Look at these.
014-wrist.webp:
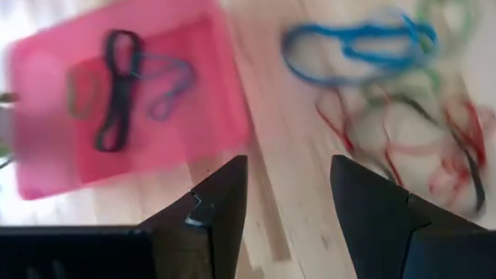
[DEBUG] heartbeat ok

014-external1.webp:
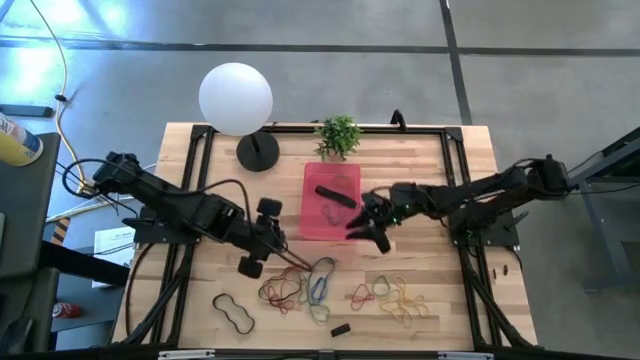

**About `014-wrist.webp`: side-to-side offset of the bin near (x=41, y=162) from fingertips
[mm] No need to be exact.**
272 millimeters to the left

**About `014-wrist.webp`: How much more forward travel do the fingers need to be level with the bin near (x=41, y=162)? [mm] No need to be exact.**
Approximately 196 millimeters

